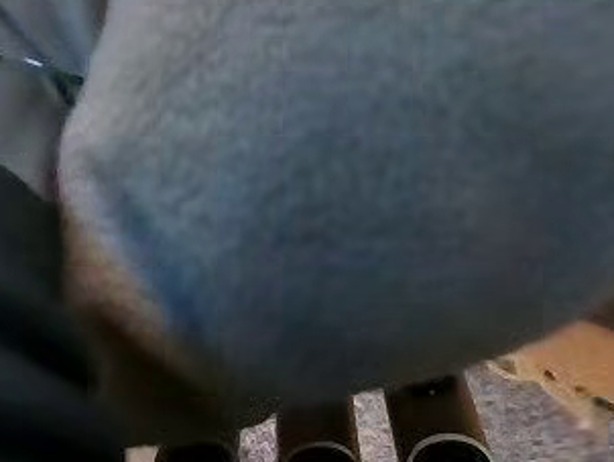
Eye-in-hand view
Estimate how far from the lens the spot at pixel (183, 1) is. Spell it out. Answer: Seven centimetres
Estimate how far from the lens the cushion at (446, 53) is. Spell it out. Answer: Six centimetres
Estimate how far from the lens the spot at pixel (196, 265) is. Spell it out. Answer: Seven centimetres
